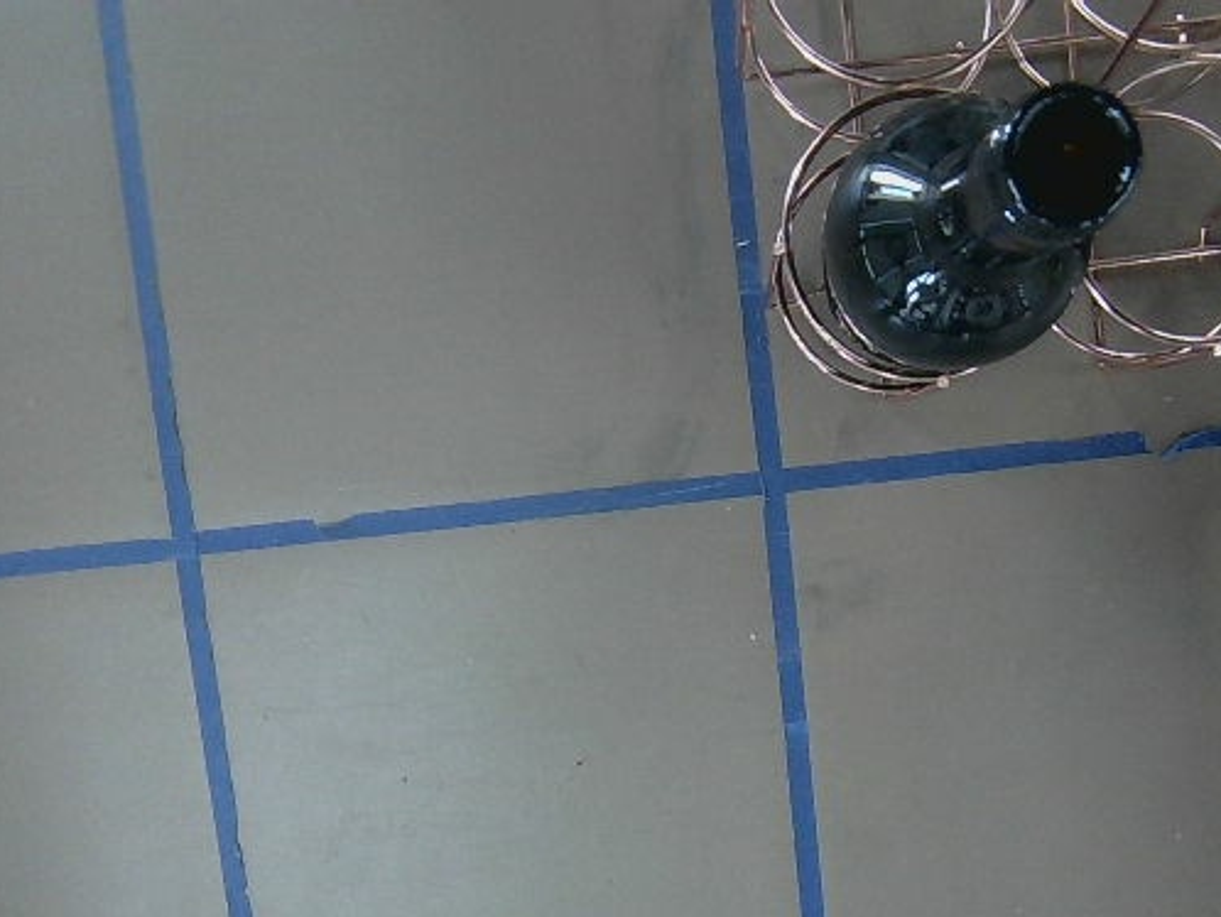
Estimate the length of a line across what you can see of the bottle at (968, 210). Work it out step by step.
Actual span ≈ 6.9 cm
Edge pixels: (858, 147), (1081, 275)
Apparent span = √((1081 − 858)² + (275 − 147)²) = 257 px
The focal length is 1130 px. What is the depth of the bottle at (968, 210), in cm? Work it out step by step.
Distance = focal length × actual span / apparent span = 1130 × 6.9 / 257 = 30.3 cm
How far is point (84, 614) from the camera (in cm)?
47.1
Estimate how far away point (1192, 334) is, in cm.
45.9
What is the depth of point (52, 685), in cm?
47.5
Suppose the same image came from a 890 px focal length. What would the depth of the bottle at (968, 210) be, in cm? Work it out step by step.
Distance = focal length × actual span / apparent span = 890 × 6.9 / 257 = 23.9 cm
